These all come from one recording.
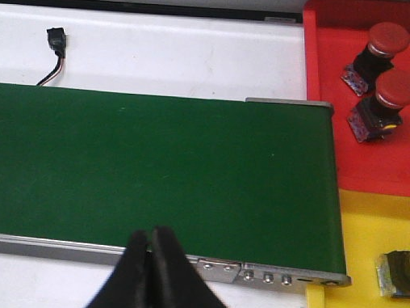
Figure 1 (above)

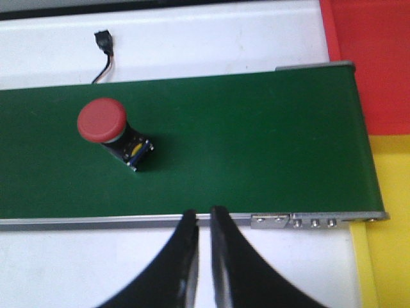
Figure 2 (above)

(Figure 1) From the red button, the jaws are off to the left as seen in the photo.
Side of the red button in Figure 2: left.
